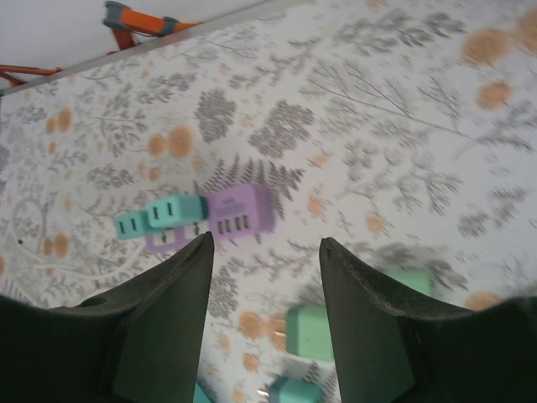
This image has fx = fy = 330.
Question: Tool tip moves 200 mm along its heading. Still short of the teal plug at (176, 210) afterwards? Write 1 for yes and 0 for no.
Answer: 0

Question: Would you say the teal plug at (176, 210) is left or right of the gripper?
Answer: left

